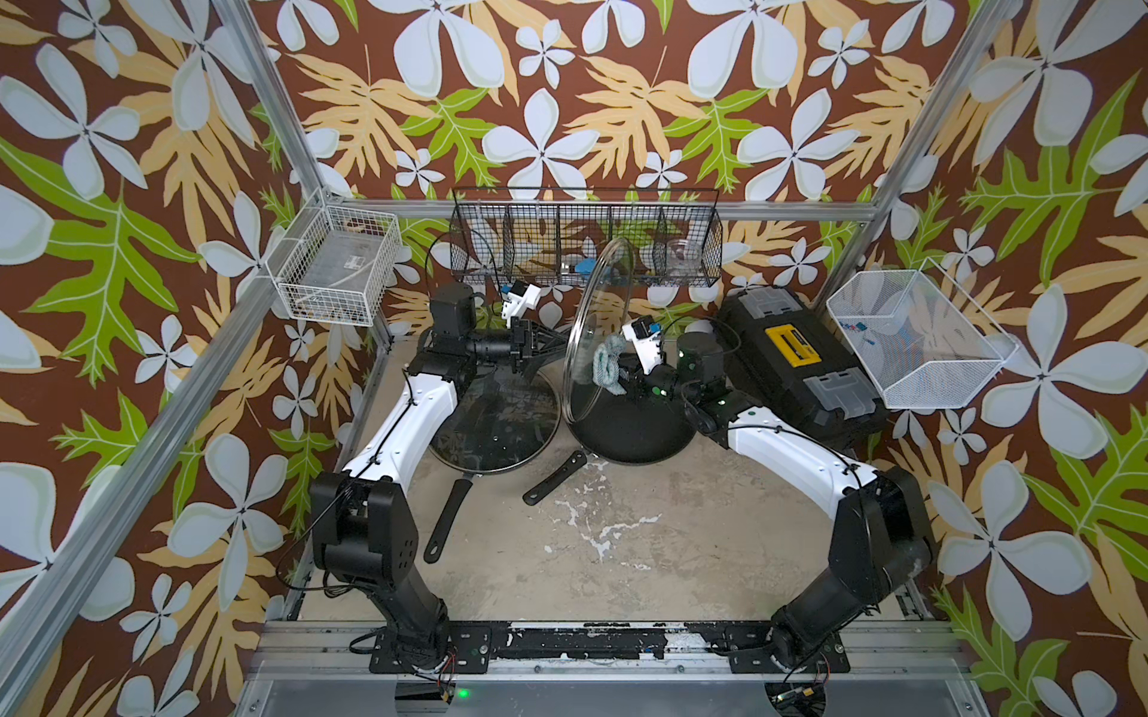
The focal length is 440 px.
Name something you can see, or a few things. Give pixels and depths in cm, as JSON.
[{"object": "black base rail", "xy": [748, 646], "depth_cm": 75.5}, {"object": "black toolbox yellow latch", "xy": [814, 377], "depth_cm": 90.4}]
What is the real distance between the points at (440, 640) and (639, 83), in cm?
98.1
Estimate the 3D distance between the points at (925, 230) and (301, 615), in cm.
137.0
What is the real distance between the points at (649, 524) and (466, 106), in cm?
88.4
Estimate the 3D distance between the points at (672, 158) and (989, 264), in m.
0.563
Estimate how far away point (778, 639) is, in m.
0.670
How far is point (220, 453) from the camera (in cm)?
67.2
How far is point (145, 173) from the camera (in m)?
0.559
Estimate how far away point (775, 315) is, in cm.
104.0
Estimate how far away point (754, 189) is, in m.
0.934
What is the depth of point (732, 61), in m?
0.754
